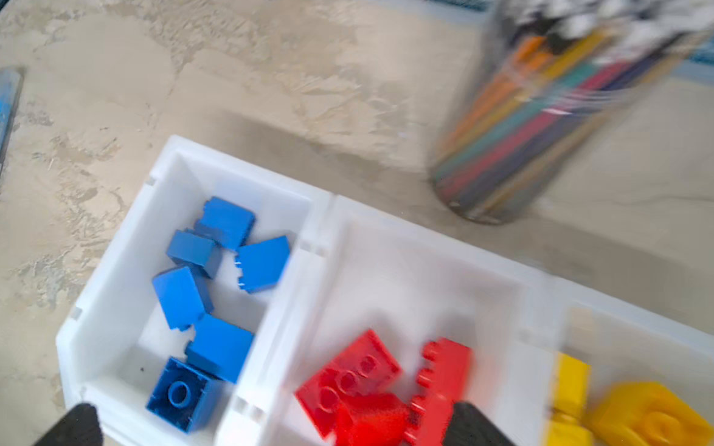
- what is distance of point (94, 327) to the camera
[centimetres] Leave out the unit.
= 23.5
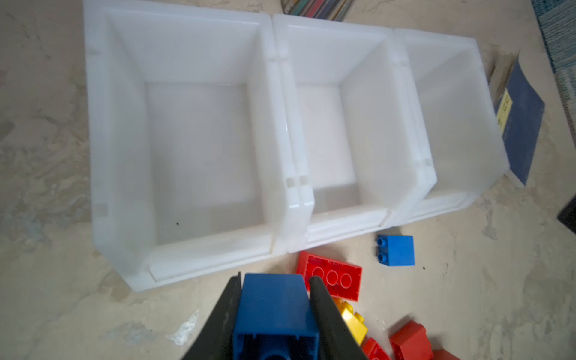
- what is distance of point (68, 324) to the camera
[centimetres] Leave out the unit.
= 15.8
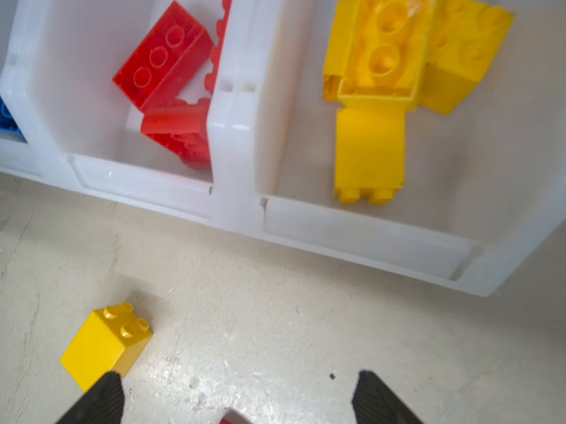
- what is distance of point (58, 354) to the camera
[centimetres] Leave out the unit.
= 21.0
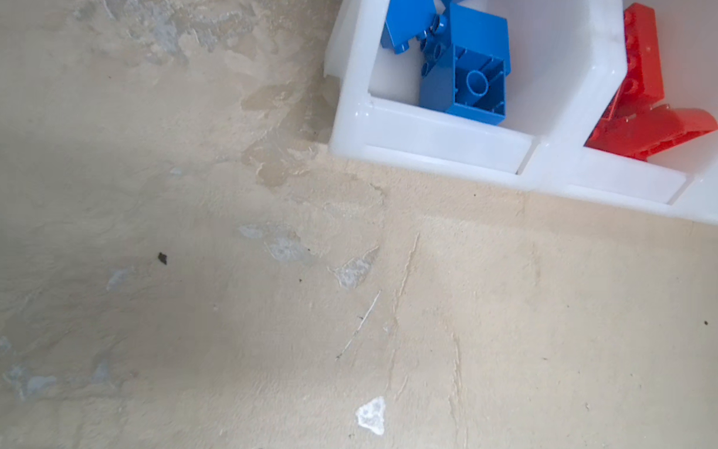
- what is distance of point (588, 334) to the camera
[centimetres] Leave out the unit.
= 24.6
